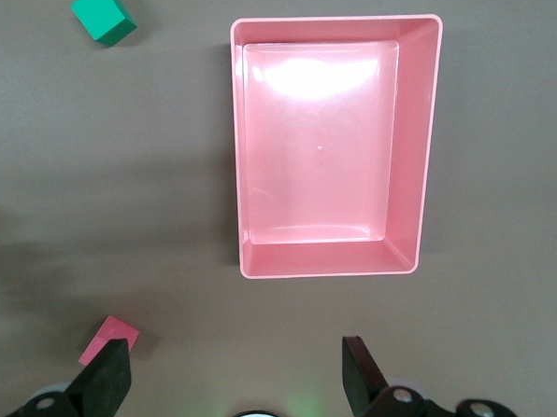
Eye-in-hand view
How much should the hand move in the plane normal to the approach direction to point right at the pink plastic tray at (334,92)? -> To center the pink plastic tray at (334,92) on the tool axis, the gripper moves 4.7 inches right and 7.4 inches up.
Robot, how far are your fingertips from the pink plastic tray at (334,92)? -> The fingertips are 17.3 inches from the pink plastic tray at (334,92).
